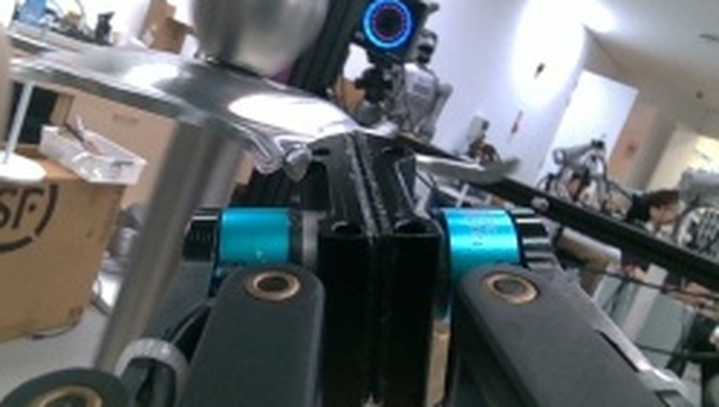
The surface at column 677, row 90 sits 5.8 m from the camera.
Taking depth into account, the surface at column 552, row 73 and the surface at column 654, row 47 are 0.9 m apart.
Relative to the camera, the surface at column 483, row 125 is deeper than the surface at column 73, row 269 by 4.1 m.
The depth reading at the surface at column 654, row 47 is 5.9 m.
